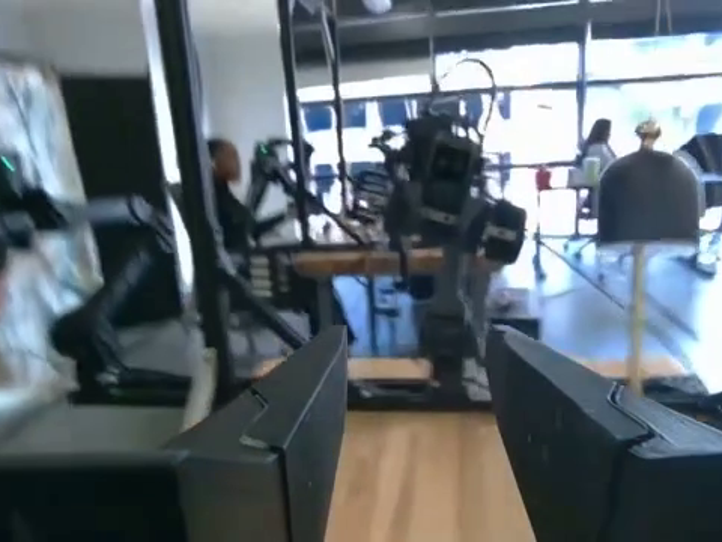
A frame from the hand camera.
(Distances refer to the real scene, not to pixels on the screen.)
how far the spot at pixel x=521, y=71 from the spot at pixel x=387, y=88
~134.2 cm
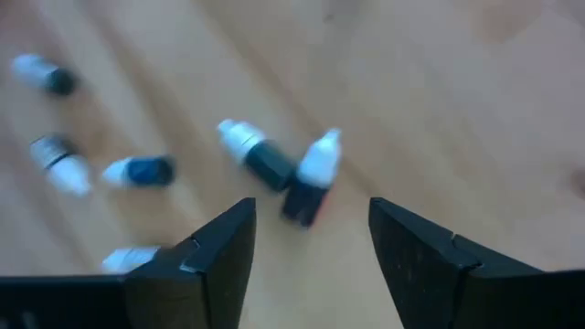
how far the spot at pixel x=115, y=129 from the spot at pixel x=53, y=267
~12.8 cm
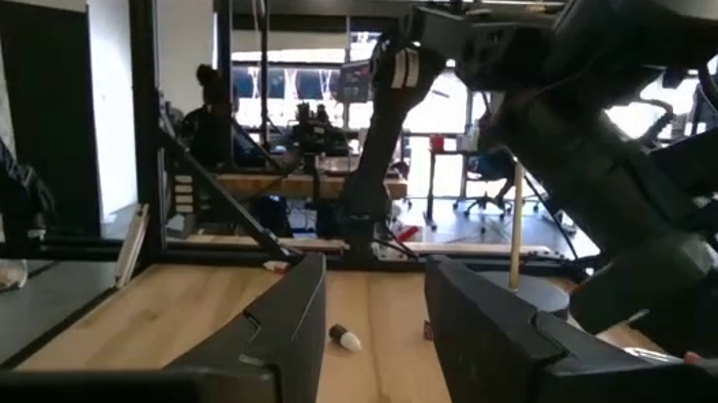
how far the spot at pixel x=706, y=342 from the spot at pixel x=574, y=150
~12.8 cm
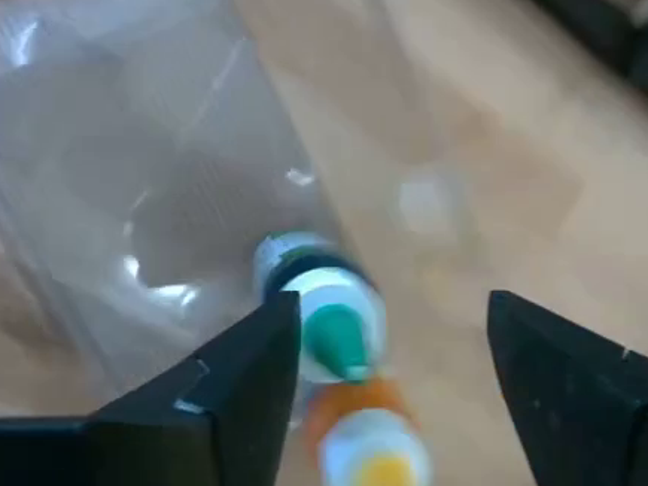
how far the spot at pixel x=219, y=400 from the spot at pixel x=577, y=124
~23.8 cm
